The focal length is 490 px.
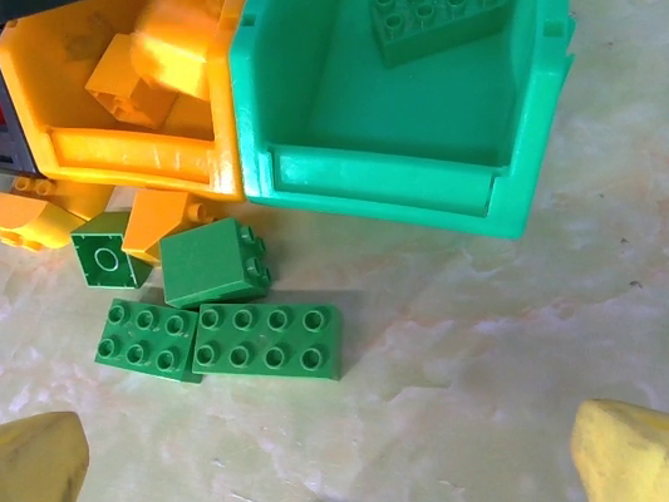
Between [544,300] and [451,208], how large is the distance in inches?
2.35

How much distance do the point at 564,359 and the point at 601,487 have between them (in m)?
0.127

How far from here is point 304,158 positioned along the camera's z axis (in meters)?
0.206

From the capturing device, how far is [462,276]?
224mm

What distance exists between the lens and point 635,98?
232 mm

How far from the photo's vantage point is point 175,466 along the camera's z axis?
0.224 meters

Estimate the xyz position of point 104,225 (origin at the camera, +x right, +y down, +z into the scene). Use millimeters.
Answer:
(-116, -13, 241)

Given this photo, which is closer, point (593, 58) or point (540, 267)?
point (540, 267)

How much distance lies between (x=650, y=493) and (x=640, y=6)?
0.842 ft

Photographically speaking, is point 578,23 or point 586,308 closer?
point 586,308

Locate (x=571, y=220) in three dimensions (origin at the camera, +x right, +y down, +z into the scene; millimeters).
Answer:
(106, -14, 221)

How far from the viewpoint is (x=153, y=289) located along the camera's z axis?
0.255 meters

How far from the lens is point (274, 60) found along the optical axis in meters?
0.205

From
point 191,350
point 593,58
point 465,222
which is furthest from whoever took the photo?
point 593,58

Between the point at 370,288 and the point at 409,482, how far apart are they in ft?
0.275

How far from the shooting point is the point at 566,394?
201 mm

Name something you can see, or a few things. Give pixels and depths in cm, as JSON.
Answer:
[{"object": "green bin", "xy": [378, 176], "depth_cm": 20.2}, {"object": "table", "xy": [541, 352], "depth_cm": 20.8}, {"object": "orange bin", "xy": [132, 152], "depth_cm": 23.2}]

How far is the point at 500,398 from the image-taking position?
206 mm
